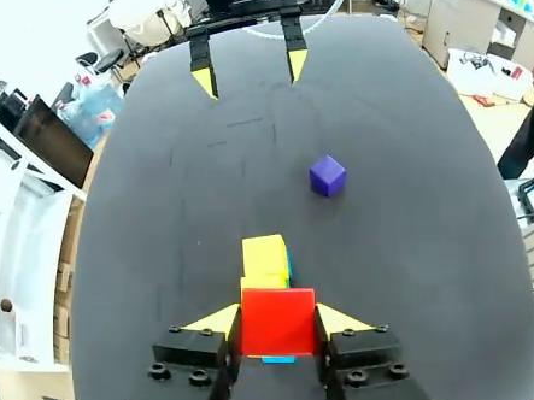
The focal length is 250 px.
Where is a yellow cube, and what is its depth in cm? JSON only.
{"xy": [267, 259], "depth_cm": 18.7}
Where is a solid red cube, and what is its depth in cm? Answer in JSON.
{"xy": [277, 317], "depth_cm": 10.4}
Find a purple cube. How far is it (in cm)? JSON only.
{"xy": [328, 175], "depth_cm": 27.8}
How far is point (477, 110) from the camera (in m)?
1.248
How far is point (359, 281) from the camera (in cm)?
25.5
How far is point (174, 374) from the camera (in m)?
0.061
